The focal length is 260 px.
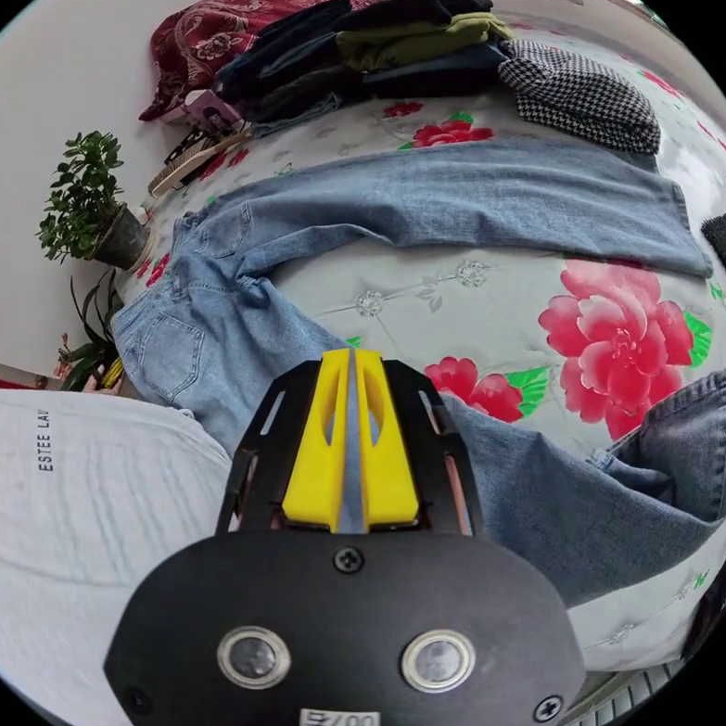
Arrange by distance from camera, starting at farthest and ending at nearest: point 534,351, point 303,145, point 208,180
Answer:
point 208,180, point 303,145, point 534,351

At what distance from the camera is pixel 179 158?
608mm

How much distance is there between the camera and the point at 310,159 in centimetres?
41.7

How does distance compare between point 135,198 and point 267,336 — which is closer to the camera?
point 267,336

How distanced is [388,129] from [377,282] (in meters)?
0.343

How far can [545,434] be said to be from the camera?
197mm

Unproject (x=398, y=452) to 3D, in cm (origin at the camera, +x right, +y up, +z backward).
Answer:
(1.1, -2.6, -7.4)

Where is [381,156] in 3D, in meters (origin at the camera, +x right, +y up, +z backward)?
(0.037, 0.329, -0.341)

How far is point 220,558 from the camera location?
41mm

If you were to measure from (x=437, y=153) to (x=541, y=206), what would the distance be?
0.174 m

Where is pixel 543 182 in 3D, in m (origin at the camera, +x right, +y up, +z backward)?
(0.237, 0.227, -0.241)

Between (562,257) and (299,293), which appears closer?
(562,257)

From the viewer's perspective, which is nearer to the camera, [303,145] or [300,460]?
[300,460]

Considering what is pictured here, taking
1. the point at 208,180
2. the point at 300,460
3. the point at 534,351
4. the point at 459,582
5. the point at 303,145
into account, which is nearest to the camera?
the point at 459,582

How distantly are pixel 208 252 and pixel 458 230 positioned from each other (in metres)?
0.415

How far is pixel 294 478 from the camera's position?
0.066 metres

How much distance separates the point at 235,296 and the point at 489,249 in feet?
1.139

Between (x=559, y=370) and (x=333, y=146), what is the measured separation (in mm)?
528

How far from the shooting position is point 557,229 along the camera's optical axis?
22.9 cm

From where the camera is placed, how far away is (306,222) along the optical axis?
34.9 centimetres

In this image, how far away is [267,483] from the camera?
0.064m

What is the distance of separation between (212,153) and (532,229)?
91.1 centimetres

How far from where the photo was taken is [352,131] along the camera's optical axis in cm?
39.9
